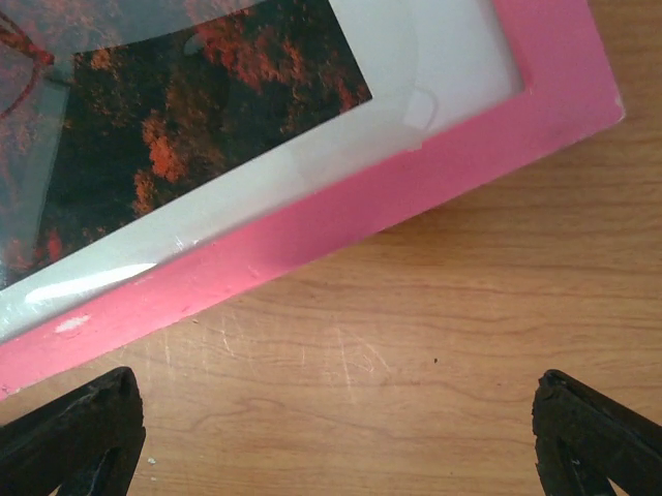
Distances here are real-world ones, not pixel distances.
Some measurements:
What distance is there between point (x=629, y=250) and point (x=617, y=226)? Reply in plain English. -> Point (x=617, y=226) lies at a distance from point (x=629, y=250) of about 10 millimetres.
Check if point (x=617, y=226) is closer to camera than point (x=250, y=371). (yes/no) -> yes
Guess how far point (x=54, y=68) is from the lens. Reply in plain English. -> From the lens, point (x=54, y=68) is about 147 millimetres away.
